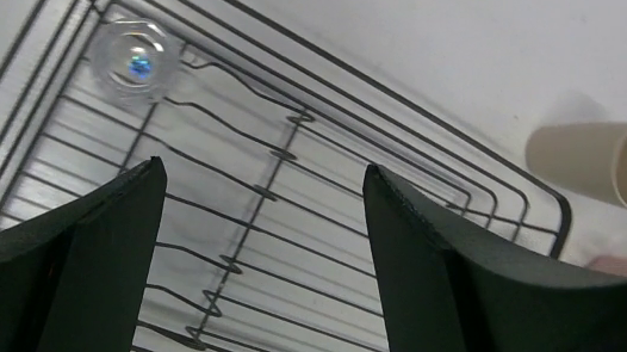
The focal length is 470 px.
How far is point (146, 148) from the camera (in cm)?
36.7
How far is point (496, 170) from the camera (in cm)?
48.0
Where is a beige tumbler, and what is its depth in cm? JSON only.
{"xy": [606, 161], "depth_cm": 39.6}
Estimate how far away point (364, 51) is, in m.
0.423
